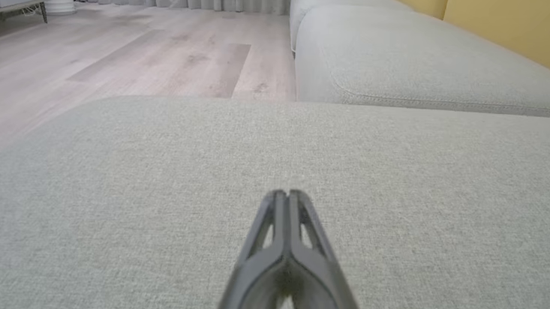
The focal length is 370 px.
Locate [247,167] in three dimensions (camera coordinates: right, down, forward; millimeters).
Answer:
(-22, 11, 300)

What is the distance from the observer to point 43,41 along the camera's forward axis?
2.183m

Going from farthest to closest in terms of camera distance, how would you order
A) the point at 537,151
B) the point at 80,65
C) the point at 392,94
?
the point at 80,65, the point at 392,94, the point at 537,151

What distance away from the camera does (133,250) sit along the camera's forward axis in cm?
21.9

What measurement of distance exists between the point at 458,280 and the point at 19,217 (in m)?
0.284

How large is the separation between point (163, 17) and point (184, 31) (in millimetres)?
571

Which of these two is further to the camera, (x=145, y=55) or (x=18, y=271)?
(x=145, y=55)

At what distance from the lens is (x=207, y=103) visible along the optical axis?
0.451 metres

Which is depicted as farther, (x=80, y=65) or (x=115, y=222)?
(x=80, y=65)

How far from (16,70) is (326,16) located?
1.420 metres

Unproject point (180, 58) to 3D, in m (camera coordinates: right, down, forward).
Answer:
(-0.509, -0.519, 2.024)

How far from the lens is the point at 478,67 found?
0.710m

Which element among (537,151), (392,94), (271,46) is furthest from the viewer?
(271,46)

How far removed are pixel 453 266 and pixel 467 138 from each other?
7.61 inches

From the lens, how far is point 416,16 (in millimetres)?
1329

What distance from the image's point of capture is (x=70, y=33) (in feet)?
7.875

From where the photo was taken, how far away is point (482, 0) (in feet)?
4.118

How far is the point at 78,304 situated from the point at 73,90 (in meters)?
1.526

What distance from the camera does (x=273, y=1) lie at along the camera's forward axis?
3566 mm

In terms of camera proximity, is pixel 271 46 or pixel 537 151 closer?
pixel 537 151

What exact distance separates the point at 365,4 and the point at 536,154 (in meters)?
1.387

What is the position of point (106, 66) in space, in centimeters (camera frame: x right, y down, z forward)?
(-81.7, -42.7, 181.7)

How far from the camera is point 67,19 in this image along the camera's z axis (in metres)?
2.790
